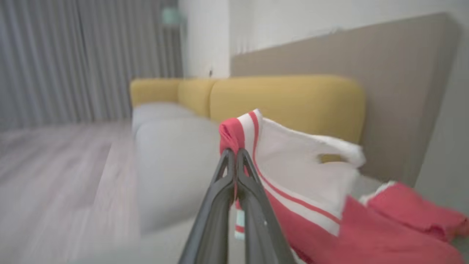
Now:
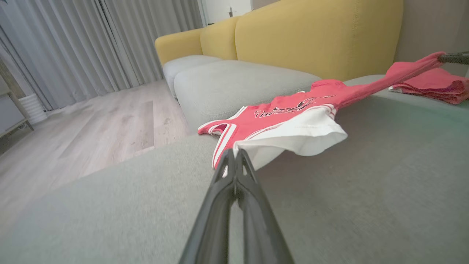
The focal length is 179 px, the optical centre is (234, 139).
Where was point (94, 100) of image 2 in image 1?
[45, 129]
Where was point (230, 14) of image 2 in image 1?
[210, 72]
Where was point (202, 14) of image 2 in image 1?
[184, 66]
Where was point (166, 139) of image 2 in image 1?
[111, 199]
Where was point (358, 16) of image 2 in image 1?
[326, 112]
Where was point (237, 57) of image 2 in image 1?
[210, 116]
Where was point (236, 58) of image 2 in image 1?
[209, 116]
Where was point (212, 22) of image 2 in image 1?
[192, 75]
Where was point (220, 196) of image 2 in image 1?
on the gripper
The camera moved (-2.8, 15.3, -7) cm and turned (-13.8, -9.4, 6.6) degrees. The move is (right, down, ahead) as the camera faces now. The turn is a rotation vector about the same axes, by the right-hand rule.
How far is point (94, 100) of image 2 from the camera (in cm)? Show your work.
Match in image 1: (45, 129)
Lens distortion: too large to triangulate
Depth by eye ≈ 278.4 cm
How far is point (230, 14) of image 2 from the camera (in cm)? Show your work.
Match in image 1: (210, 72)
Lens distortion: small
Corrected for the turn = (210, 72) rotated by (13.8, 9.4, -6.6) degrees = (227, 20)
Shift in y = 20 - 14 = 6 px, too small to triangulate
Depth by eye ≈ 205.9 cm
